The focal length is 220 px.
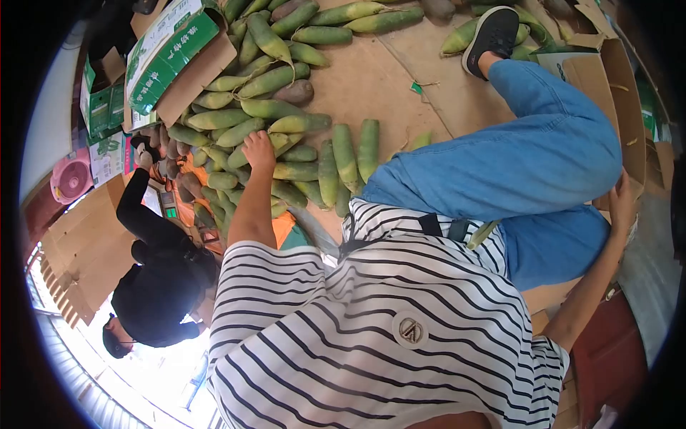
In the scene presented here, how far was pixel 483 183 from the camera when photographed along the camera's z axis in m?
0.239

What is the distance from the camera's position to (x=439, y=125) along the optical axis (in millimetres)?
571

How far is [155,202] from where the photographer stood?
913 mm

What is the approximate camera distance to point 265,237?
0.317 metres

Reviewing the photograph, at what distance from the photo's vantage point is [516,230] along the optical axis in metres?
0.353

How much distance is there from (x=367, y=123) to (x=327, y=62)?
0.729ft

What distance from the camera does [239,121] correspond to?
0.544 m

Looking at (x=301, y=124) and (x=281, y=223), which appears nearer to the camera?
(x=301, y=124)

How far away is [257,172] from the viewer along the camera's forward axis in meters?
0.447

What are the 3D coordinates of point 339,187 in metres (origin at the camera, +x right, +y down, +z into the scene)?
(-0.049, -0.066, 0.665)

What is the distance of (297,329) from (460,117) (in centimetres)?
63.2

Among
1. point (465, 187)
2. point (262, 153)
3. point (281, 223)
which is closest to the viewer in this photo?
point (465, 187)

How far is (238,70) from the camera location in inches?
18.87

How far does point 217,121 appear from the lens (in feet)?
1.736

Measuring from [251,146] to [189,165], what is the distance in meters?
0.623

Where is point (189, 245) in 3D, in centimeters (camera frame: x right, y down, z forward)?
(-71.6, 15.5, 73.8)

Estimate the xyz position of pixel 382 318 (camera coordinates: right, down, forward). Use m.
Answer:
(0.020, 0.082, 0.150)

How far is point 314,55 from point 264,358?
0.665 meters

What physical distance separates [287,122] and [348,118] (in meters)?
0.181

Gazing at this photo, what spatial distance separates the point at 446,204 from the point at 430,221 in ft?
0.118

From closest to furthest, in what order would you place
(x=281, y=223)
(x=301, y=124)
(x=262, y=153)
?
(x=262, y=153)
(x=301, y=124)
(x=281, y=223)

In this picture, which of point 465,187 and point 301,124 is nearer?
point 465,187
